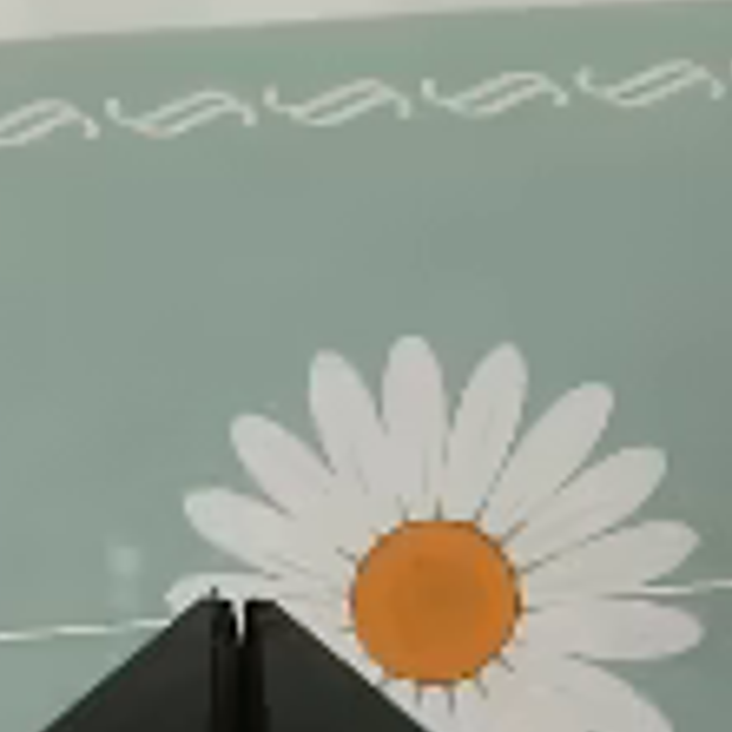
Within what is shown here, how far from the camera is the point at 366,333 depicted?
1.158 feet

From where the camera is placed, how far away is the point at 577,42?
35.7 cm

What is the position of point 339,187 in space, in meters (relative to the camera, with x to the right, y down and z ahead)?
(-0.006, -0.039, 0.352)

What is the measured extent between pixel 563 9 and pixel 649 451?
0.100 meters

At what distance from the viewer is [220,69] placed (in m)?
0.349

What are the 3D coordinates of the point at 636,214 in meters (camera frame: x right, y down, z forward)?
(0.060, -0.034, 0.359)

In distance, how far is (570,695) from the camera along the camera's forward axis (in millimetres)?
359

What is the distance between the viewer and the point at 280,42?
1.150ft

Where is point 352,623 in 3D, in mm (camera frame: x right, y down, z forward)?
(-3, 58, 353)

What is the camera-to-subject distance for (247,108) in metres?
0.350

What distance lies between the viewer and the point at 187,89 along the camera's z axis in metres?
0.349

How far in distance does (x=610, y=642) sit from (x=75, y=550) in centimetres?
12.2

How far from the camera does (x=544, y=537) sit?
0.357m

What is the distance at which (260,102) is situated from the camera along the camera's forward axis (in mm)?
350

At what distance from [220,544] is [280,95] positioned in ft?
0.328

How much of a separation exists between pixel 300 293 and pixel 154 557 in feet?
0.219

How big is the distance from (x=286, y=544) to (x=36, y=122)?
4.26 inches

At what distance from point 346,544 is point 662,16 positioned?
137 millimetres
